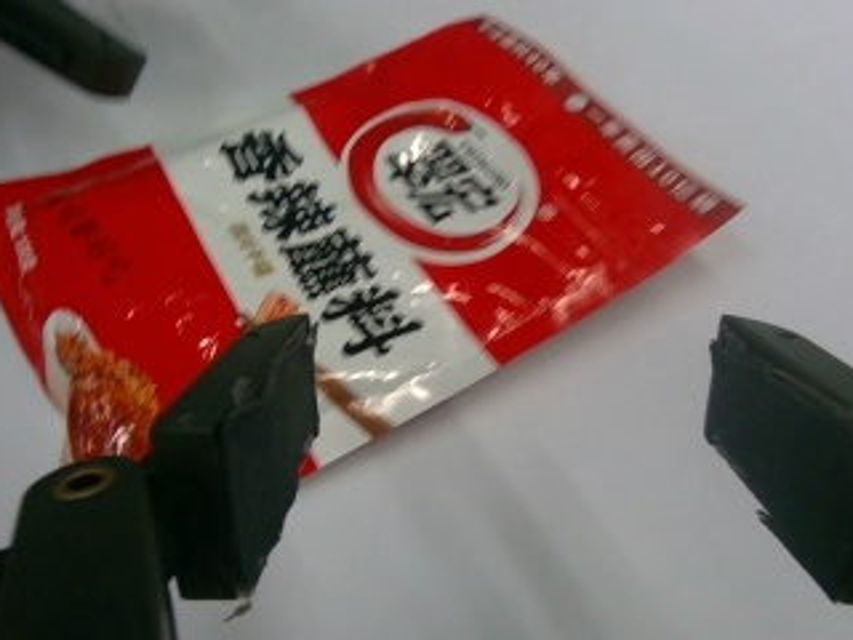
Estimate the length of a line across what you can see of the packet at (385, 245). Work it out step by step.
Physical size: about 21.9 cm
Edges: (34, 363), (661, 154)
Size in pixels = sqrt((661 - 34)^2 + (363 - 154)^2) = 661 px
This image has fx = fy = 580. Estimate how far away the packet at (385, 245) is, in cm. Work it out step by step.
Depth = focal length * physical size / size in pixels = 580 * 21.9 / 661 = 19.2 cm
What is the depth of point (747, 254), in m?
0.220
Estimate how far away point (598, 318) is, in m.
0.201
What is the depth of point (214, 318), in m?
0.173
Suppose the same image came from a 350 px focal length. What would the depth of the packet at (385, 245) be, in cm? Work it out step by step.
Depth = focal length * physical size / size in pixels = 350 * 21.9 / 661 = 11.6 cm
